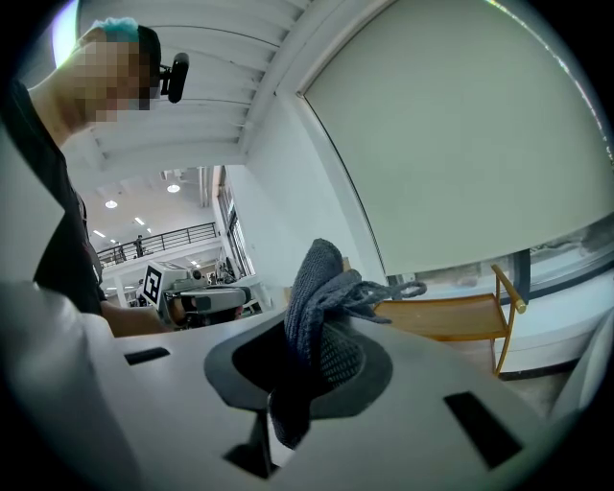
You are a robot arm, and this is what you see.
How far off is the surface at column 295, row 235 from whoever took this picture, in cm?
142.4 cm
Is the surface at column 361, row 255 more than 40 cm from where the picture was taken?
yep
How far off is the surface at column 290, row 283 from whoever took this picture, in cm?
175.9 cm
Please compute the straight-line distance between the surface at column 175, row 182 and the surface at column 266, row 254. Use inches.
268.1 in
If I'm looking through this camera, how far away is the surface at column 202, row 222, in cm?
631.0 cm
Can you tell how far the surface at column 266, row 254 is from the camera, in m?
2.165 m
